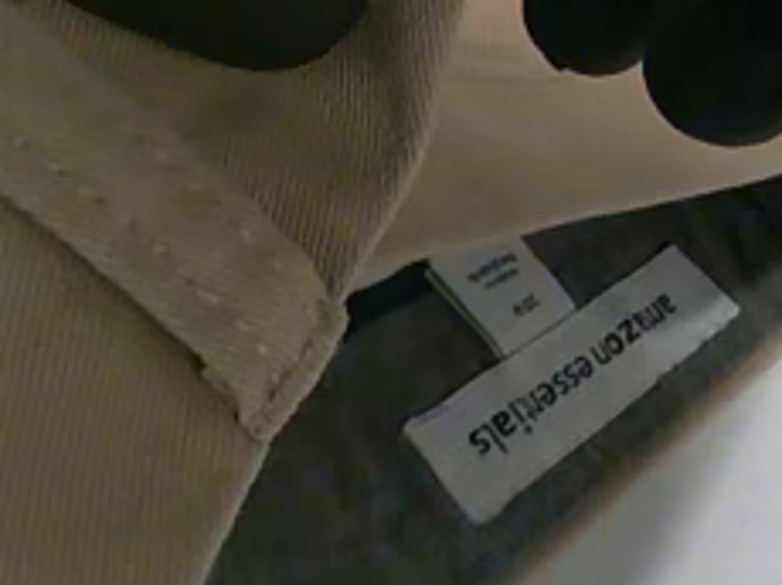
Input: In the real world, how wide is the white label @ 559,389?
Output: roughly 1.6 cm
